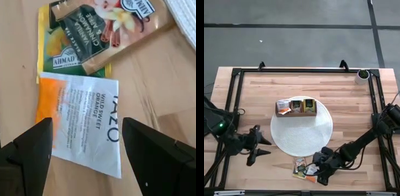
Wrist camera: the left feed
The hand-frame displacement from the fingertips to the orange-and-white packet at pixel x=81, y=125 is 0 centimeters left, 2 centimeters down and 3 centimeters forward.
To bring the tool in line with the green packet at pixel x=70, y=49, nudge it left.
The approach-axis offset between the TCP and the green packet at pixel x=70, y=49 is 6 centimeters.
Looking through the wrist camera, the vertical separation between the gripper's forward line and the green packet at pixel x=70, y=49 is 4 centimeters up.
